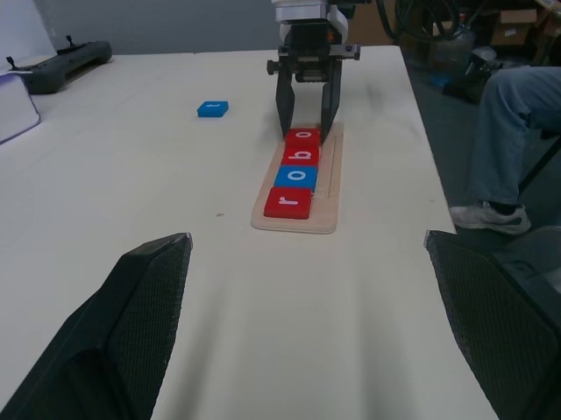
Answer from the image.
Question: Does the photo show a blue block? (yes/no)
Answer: Yes.

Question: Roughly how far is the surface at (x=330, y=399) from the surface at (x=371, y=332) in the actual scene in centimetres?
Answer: 4.0

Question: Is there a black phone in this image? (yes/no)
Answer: No.

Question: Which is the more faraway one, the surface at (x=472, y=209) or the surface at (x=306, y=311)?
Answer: surface at (x=472, y=209)

